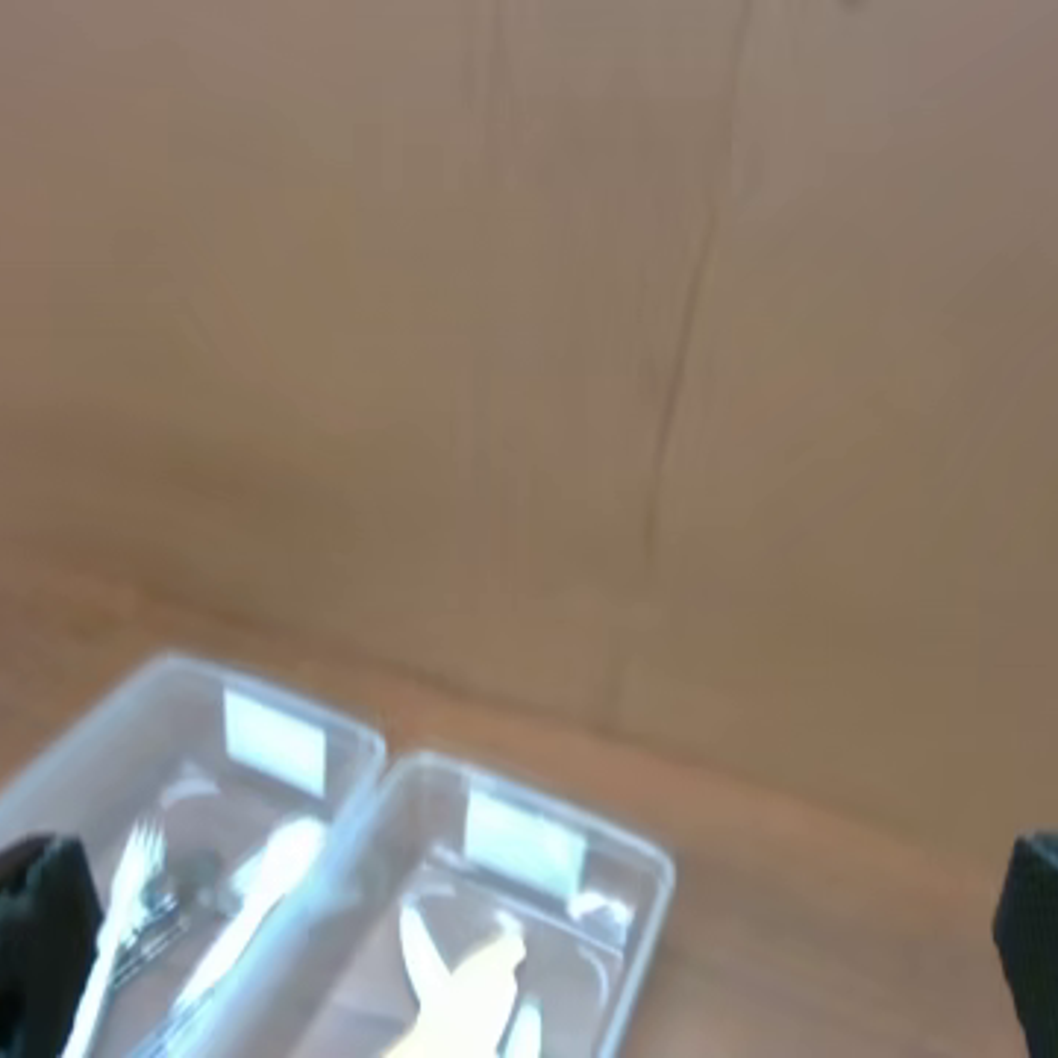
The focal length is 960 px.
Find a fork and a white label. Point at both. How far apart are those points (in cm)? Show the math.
Fork: at (142, 856), depth ~ 63.7 cm
White label: at (280, 745), depth ~ 66.5 cm
Difference across the image ~ 11.0 cm
Depth difference = 66.5 - 63.7 = 2.8 cm
Distance = sqrt(difference across the image**2 + depth difference**2) = sqrt(11.0**2 + 2.8**2) = 11.4 cm
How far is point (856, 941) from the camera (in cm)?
62.8
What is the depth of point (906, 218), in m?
0.487
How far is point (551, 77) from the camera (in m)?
0.507
